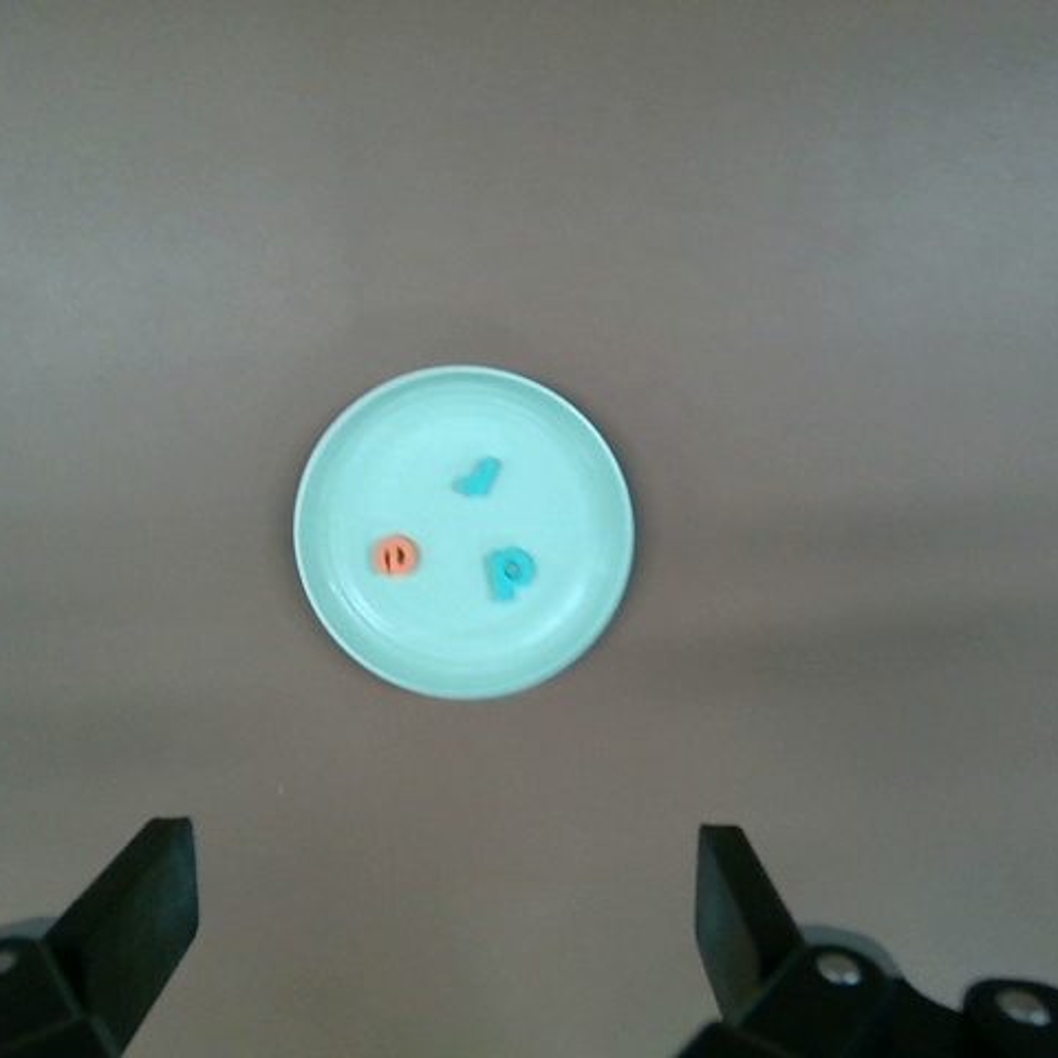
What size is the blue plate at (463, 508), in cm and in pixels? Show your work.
Physical size ≈ 19.9 cm
Edges: (294, 532), (633, 532)
Size in the image = 633 - 294 = 339 px
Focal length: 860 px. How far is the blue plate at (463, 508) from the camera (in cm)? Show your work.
Depth = focal length · physical size / size in the image = 860 · 19.9 / 339 = 50.5 cm
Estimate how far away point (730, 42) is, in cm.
47.6
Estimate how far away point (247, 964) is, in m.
0.58
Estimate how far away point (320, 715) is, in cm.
54.9
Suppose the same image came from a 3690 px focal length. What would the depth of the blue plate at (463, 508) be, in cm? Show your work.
Depth = focal length · physical size / size in the image = 3690 · 19.9 / 339 = 216.6 cm
